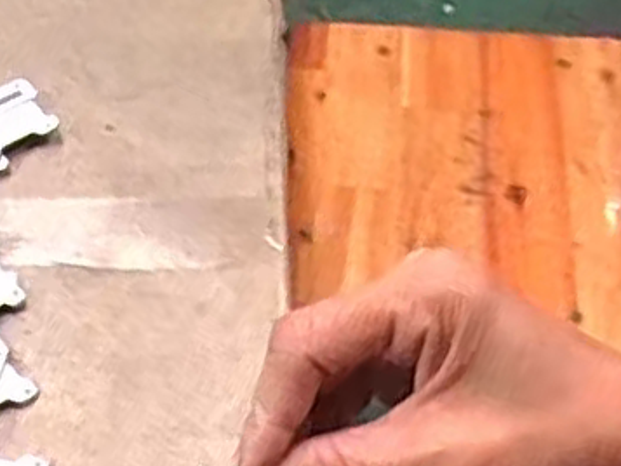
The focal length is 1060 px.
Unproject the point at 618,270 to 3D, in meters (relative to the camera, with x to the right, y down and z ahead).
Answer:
(0.208, 0.026, 0.759)

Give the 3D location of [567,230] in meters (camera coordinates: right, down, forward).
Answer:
(0.177, -0.001, 0.768)

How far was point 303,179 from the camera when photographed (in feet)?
2.551

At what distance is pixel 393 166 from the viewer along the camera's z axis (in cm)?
79.4

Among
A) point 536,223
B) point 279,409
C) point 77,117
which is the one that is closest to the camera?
point 279,409

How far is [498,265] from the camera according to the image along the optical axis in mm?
742

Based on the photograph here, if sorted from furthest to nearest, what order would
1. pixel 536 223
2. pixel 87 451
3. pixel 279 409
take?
pixel 536 223, pixel 87 451, pixel 279 409

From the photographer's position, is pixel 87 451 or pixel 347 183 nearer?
pixel 87 451

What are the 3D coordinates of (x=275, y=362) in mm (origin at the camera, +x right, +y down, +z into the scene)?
(-9, 34, 280)

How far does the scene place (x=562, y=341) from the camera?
29.7cm

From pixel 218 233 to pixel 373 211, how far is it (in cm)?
24.0

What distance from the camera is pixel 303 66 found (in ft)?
2.717

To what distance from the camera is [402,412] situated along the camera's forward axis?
288 mm

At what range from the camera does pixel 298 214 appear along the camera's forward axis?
2.498ft

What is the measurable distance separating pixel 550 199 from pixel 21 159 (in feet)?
1.299

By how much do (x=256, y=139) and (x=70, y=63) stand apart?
12.2cm

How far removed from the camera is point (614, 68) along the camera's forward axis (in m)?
0.850

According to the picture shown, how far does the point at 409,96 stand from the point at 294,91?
0.283ft

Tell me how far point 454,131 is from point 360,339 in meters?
0.550

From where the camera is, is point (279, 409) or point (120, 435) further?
point (120, 435)

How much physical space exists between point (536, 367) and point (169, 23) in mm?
412

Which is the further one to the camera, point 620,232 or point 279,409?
point 620,232

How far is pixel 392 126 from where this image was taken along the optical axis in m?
0.806
